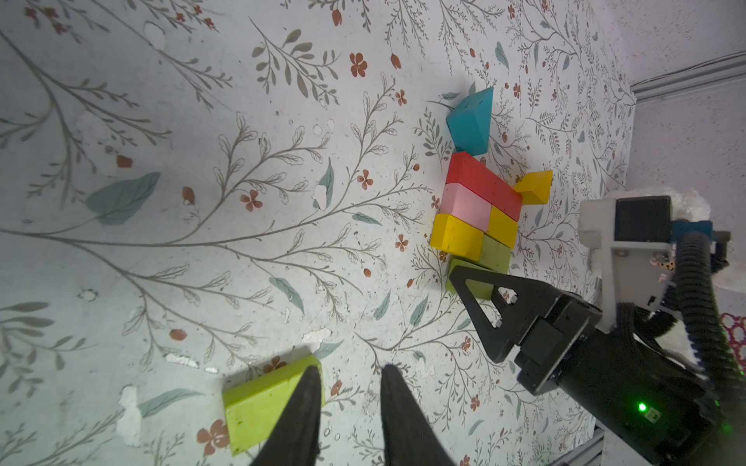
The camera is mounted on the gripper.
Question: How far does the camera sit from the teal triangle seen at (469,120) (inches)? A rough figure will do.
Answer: 9

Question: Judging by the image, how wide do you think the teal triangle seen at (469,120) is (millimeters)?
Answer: 39

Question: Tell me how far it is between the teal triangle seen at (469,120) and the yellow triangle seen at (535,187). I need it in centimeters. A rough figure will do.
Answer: 13

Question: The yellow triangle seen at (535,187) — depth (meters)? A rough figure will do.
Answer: 0.30

